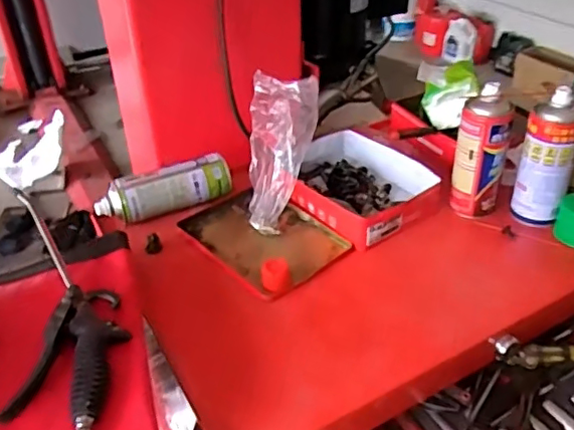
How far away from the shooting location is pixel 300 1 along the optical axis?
3.085ft

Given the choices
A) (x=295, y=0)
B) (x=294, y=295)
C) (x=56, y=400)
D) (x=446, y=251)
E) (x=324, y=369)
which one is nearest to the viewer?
(x=56, y=400)

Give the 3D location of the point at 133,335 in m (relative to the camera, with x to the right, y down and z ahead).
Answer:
(-0.149, 0.117, 0.568)

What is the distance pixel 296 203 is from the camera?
0.83 m

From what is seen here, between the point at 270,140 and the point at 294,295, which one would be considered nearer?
the point at 294,295

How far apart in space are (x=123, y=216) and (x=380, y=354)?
40.8 cm

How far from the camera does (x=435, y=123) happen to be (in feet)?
3.11

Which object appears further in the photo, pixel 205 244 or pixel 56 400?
pixel 205 244

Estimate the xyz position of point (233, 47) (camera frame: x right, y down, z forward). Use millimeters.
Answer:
(-80, -253, 881)

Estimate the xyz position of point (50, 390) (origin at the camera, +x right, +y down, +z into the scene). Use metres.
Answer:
(-0.204, 0.152, 0.508)

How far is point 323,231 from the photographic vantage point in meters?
0.79

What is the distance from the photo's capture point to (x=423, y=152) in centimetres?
96.4

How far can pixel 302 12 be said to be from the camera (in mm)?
982

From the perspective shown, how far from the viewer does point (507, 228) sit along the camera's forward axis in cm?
77.6

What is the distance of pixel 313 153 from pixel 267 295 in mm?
310

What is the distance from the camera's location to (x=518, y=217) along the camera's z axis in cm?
80.8

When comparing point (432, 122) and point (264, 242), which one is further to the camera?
point (432, 122)

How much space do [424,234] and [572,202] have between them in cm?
19.4

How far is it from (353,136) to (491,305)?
1.209 ft

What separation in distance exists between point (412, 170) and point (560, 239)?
0.22m

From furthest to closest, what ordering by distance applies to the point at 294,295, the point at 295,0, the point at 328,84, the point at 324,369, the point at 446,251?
1. the point at 328,84
2. the point at 295,0
3. the point at 446,251
4. the point at 294,295
5. the point at 324,369

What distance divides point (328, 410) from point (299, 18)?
0.64m

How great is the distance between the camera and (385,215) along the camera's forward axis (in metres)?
0.75
